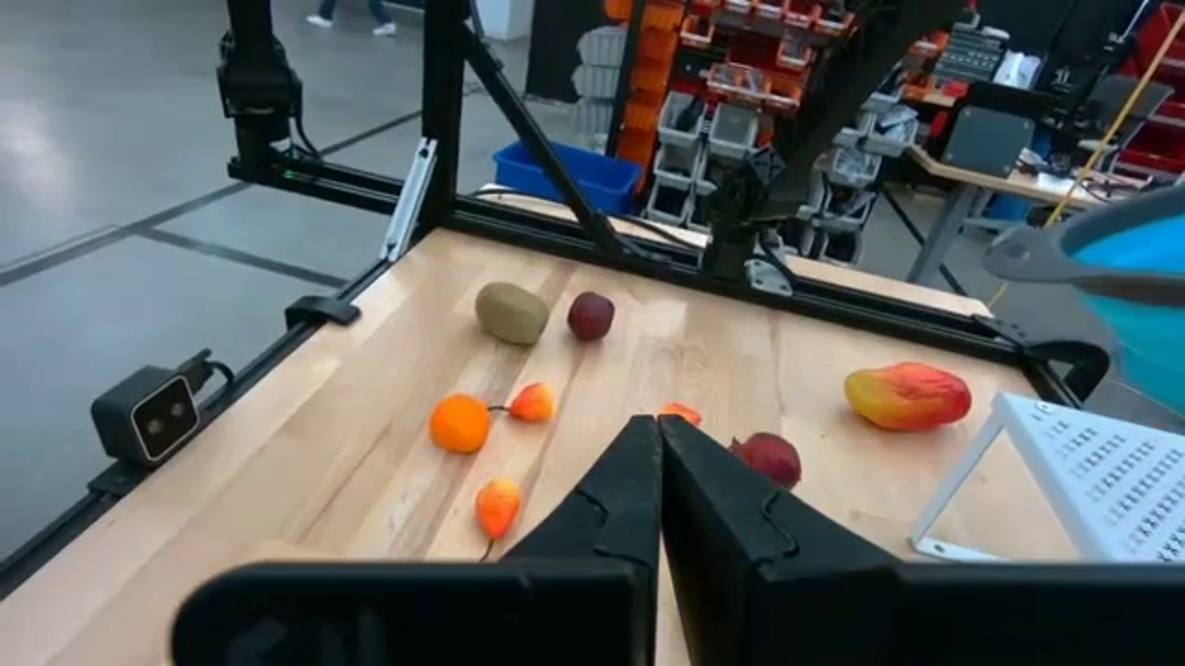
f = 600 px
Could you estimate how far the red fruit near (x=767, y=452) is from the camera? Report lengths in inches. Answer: 17.4 inches
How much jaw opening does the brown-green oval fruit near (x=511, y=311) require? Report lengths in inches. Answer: 2.7 inches
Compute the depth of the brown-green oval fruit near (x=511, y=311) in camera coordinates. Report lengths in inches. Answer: 21.6 inches
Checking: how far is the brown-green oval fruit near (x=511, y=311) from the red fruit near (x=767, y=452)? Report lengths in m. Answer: 0.254 meters
